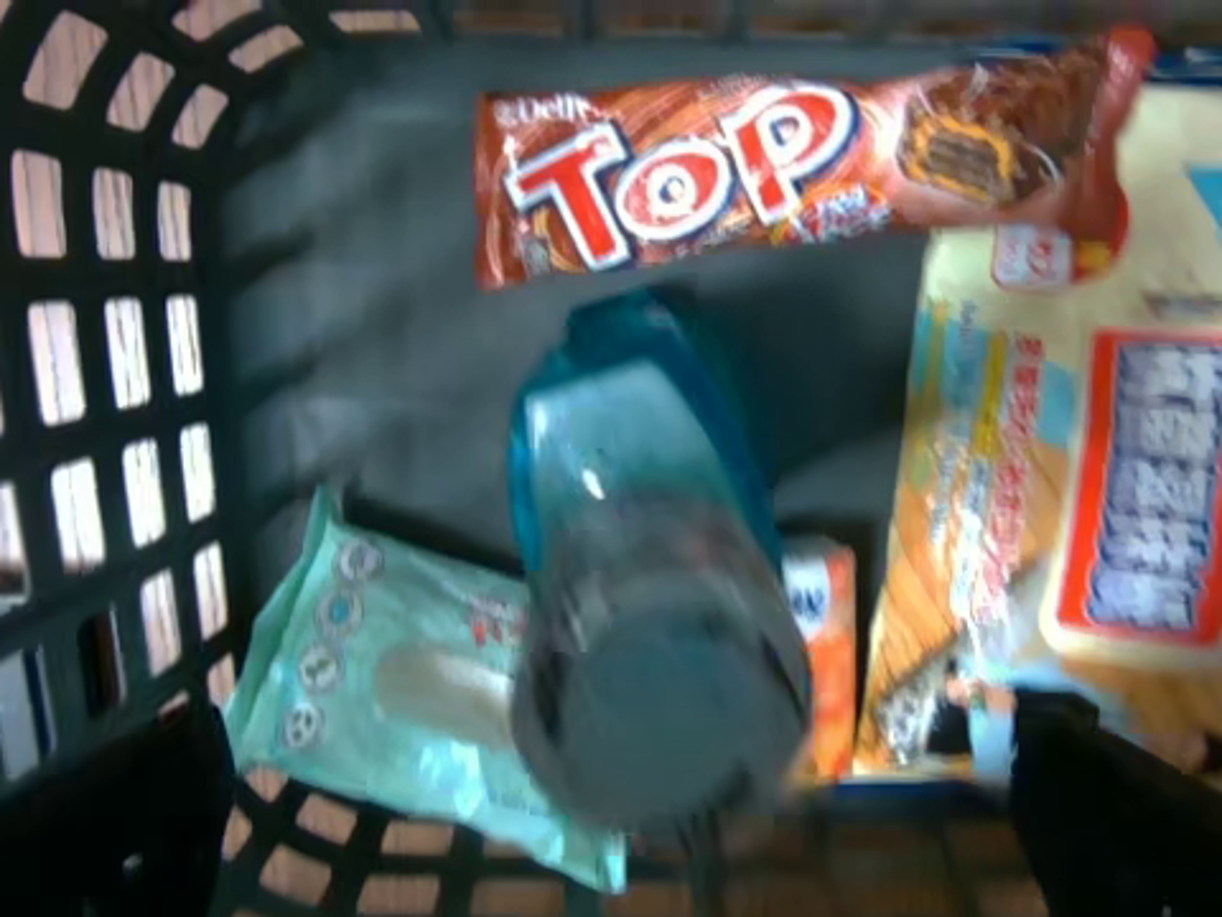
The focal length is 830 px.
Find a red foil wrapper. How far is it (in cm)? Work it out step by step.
Pixel: (670, 169)
Edge pixels: (478, 182), (1112, 135)
Span in pixels = sqrt((1112 - 478)^2 + (182 - 135)^2) = 636 px
Actual span ≈ 16.8 cm
Depth = focal length * actual span / span in pixels = 830 * 16.8 / 636 = 21.9 cm
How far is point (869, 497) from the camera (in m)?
0.256
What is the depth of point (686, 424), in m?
0.116
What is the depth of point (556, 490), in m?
0.115
